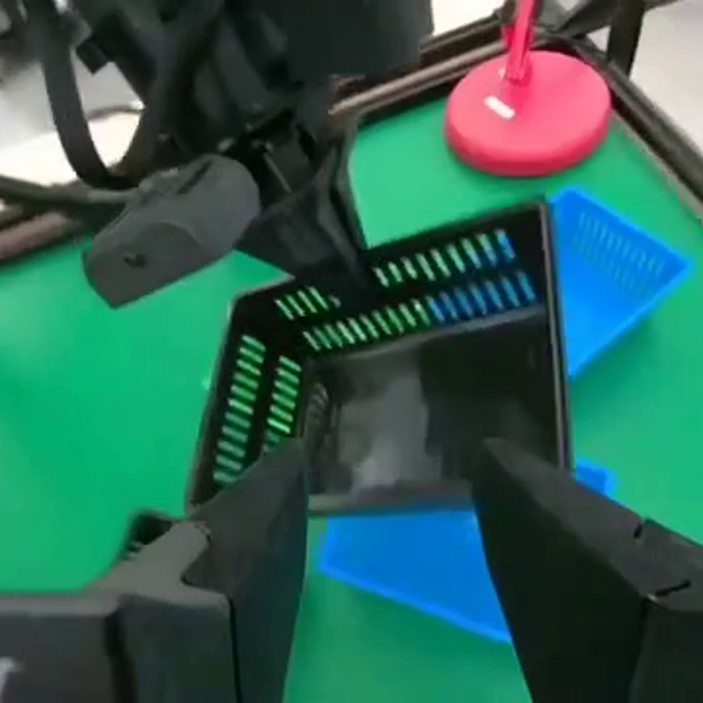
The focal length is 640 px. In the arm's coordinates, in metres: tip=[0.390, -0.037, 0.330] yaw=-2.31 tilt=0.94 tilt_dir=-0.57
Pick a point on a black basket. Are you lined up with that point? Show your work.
Black basket: at (407, 372)
Where the gripper would land if lowered straight down: (472, 673)
Offset right in the image ≈ -0.010 m
Offset up in the image ≈ 0.110 m
Image right, in the arm's axes = (cos(yaw), sin(yaw)) = (cos(-2.31), sin(-2.31)) = (-0.674, -0.739)
Image up, in the arm's axes = (-sin(yaw), cos(yaw)) = (0.739, -0.674)
Move = offset right × image right + offset up × image up = -0.010 × (-0.674, -0.739) + 0.110 × (0.739, -0.674) = (0.088, -0.067) m
Goal = tip + move = (0.390, -0.037) + (0.088, -0.067) = (0.478, -0.104) m
Length of the move = √(0.088² + (-0.067)²) = 0.111 m
Lined up (within 0.02 m)? 0.111 ≥ 0.02, so no
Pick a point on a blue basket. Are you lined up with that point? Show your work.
Blue basket: at (411, 557)
Where the gripper would land if lowered straight down: (472, 673)
Offset right in the image ≈ -0.032 m
Offset up in the image ≈ 0.071 m
Image right, in the arm's axes = (cos(yaw), sin(yaw)) = (cos(-2.31), sin(-2.31)) = (-0.674, -0.739)
Image up, in the arm's axes = (-sin(yaw), cos(yaw)) = (0.739, -0.674)
Move = offset right × image right + offset up × image up = -0.032 × (-0.674, -0.739) + 0.071 × (0.739, -0.674) = (0.074, -0.024) m
Goal = tip + move = (0.390, -0.037) + (0.074, -0.024) = (0.464, -0.061) m
Length of the move = √(0.074² + (-0.024)²) = 0.078 m
Lined up (within 0.02 m)? 0.078 ≥ 0.02, so no
